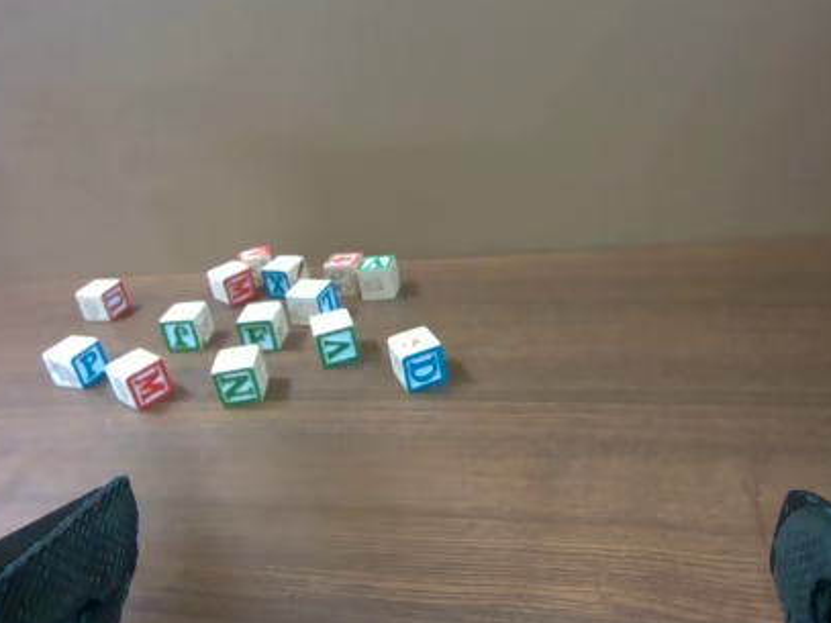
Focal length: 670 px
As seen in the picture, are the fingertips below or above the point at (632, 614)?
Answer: The fingertips appear above the point at (632, 614) in the picture.
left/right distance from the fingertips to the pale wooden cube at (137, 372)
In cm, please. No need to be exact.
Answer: My estimate is 23 cm to the left.
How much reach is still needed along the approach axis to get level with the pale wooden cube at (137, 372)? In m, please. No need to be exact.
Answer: Looks like 0.33 m.
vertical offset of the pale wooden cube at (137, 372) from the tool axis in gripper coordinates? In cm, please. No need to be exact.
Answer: It's 19 cm down in the gripper's frame.
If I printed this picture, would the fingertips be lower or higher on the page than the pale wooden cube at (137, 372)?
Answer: The fingertips are lower in the picture.
